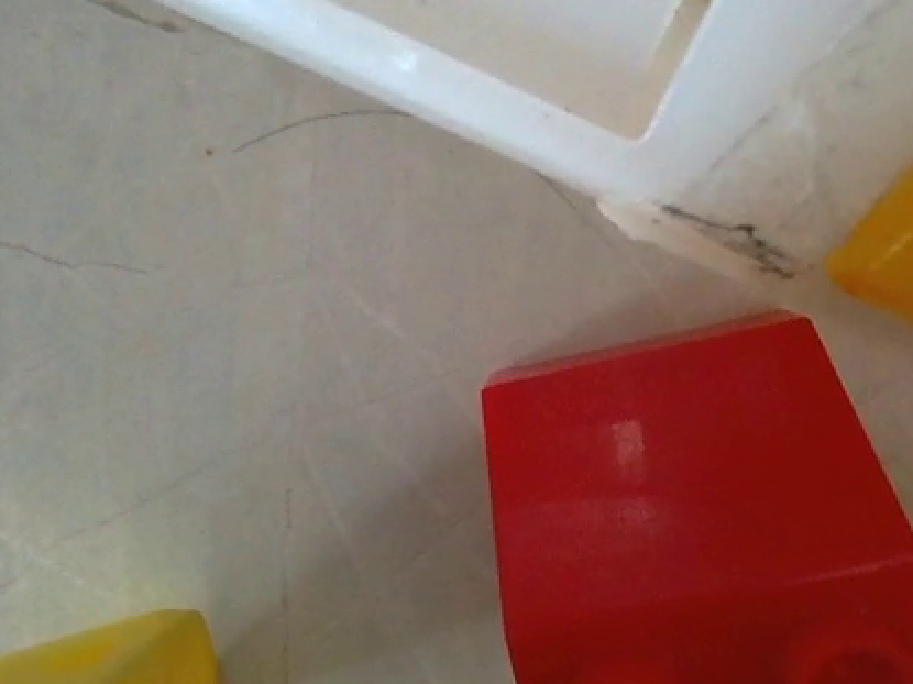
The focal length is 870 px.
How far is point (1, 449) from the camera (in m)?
0.093
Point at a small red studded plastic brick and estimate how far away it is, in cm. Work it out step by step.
Location: (720, 616)
Endpoints: (503, 601), (906, 518)
Size in the image = sqrt((906 - 503)^2 + (601 - 518)^2) = 411 px
Actual size: about 3.0 cm
Distance = focal length * actual size / size in the image = 870 * 3.0 / 411 = 6.4 cm
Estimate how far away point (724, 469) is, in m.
0.070
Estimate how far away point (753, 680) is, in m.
0.061
